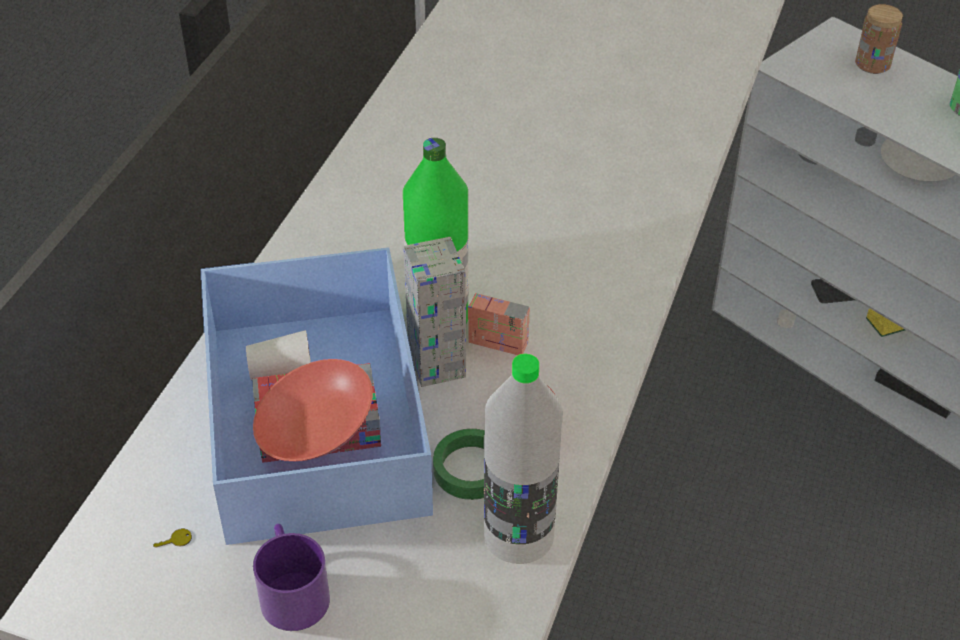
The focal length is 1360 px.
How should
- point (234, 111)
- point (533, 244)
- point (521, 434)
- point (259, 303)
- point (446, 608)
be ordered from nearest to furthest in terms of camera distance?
point (521, 434)
point (446, 608)
point (259, 303)
point (533, 244)
point (234, 111)

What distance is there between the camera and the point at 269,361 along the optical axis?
1810 millimetres

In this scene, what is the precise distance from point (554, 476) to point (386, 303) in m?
0.492

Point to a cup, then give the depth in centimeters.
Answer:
(278, 355), 181.0 centimeters

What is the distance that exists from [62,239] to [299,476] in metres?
0.531

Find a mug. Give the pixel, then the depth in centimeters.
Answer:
[291,572], 165.5 centimeters

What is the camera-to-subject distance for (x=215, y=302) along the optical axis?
191.1 cm

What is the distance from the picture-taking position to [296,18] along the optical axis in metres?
2.428

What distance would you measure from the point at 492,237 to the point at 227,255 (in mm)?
549

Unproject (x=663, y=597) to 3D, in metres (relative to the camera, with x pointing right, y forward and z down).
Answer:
(0.361, 2.680, 0.546)

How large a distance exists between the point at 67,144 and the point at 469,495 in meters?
2.362

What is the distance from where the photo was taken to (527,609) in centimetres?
162.5

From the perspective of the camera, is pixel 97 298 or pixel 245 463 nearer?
pixel 245 463

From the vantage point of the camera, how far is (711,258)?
3.385m

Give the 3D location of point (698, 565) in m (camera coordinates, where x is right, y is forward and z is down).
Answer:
(0.438, 2.734, 0.492)

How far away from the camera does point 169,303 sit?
2.228 m

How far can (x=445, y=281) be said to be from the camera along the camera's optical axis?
1.752 meters

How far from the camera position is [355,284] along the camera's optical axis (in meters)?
1.935

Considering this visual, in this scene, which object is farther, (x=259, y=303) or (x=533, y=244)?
(x=533, y=244)
